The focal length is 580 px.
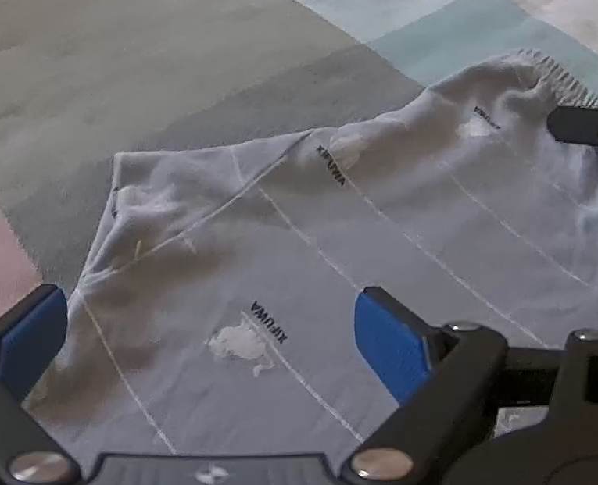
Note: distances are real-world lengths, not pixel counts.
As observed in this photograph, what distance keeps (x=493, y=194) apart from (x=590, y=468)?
244mm

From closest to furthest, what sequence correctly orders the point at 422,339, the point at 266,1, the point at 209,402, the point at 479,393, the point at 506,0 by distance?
the point at 479,393 < the point at 422,339 < the point at 209,402 < the point at 266,1 < the point at 506,0

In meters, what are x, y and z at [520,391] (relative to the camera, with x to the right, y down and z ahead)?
(0.040, 0.028, 0.098)

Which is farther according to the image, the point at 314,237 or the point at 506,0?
the point at 506,0

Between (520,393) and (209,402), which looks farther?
(209,402)

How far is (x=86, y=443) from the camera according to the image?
180 mm

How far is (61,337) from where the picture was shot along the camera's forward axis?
0.438 ft

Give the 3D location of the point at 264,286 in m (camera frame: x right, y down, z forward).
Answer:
(-0.013, 0.018, 0.233)

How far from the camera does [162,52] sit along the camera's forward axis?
1.056ft

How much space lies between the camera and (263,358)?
0.703ft

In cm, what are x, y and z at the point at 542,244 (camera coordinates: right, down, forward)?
(12.3, 0.4, 27.6)

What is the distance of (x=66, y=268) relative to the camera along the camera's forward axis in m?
0.224

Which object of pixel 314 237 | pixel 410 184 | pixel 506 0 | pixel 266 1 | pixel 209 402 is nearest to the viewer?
pixel 209 402

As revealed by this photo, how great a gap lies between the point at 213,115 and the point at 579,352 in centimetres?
24.0

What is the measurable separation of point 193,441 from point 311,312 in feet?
0.229

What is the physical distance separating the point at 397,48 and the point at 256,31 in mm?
94

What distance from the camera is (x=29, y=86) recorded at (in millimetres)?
287

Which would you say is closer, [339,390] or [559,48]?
[339,390]

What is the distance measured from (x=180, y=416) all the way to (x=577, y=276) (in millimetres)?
197

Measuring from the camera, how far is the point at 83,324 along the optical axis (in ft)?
0.649

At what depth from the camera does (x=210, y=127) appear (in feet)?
0.949

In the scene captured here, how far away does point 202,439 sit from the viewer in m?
0.191

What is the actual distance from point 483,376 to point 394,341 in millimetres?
44
